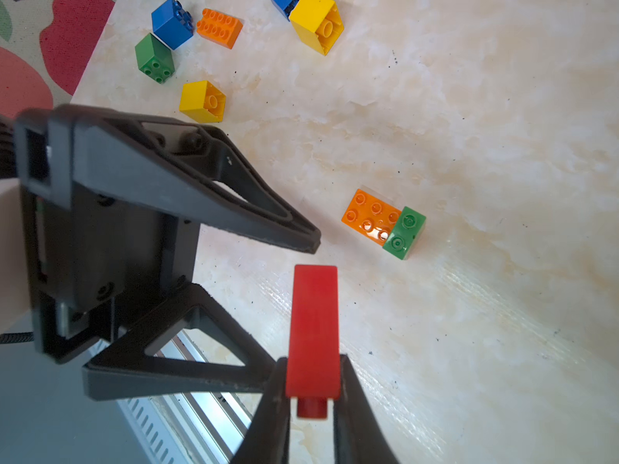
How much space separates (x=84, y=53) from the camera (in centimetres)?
47.4

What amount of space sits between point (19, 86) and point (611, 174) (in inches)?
30.41

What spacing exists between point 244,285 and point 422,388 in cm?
18.4

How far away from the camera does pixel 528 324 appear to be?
0.608 feet

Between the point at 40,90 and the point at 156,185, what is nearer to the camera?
the point at 156,185

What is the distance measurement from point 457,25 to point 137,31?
458mm

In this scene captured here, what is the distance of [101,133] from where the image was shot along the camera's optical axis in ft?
0.257

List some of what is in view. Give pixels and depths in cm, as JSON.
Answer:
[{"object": "orange brick", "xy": [371, 213], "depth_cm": 22.5}]

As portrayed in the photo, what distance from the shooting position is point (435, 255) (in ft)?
0.695

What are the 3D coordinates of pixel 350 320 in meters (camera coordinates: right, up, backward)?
(0.037, -0.073, -0.232)

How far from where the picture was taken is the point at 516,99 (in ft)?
0.659

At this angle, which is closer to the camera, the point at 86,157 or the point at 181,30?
the point at 86,157

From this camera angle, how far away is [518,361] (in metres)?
0.186

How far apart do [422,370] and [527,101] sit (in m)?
0.211

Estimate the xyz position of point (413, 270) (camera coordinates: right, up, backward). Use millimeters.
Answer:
(86, -30, -217)

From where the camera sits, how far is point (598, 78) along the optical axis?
0.601ft

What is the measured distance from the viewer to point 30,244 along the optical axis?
9.9 cm
